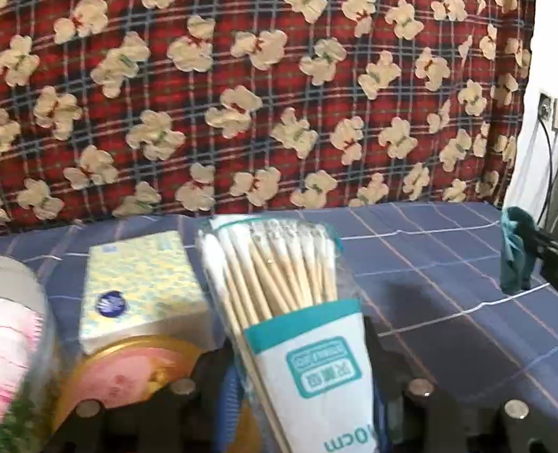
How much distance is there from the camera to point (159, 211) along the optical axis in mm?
463

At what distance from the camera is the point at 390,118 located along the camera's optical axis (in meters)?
0.50

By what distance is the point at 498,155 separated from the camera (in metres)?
0.57

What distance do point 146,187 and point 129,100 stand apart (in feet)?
0.41

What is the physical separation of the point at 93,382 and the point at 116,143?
0.33 meters

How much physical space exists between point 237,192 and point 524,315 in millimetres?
422

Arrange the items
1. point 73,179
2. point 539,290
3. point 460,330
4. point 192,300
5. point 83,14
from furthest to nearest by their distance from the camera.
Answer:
1. point 73,179
2. point 539,290
3. point 83,14
4. point 460,330
5. point 192,300

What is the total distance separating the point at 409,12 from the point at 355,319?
0.54 metres

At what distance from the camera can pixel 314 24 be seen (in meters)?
0.39

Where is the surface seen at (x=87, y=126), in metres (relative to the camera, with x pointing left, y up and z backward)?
(0.253, 0.133, -0.361)

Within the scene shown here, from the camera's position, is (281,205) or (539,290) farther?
(281,205)

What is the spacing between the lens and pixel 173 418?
0.07 meters

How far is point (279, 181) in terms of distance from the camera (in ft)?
1.64

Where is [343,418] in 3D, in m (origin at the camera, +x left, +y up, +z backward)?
(-0.017, -0.051, -0.075)

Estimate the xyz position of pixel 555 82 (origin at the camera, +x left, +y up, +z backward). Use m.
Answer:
(-0.722, 0.403, -0.566)

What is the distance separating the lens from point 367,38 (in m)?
0.43

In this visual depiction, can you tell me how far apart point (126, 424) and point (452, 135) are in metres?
0.64

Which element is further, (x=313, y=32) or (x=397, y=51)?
(x=397, y=51)

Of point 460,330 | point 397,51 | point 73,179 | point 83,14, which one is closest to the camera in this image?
point 460,330

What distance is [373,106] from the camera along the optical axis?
1.588ft

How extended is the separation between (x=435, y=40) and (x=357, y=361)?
570mm

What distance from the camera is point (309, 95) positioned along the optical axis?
448 mm
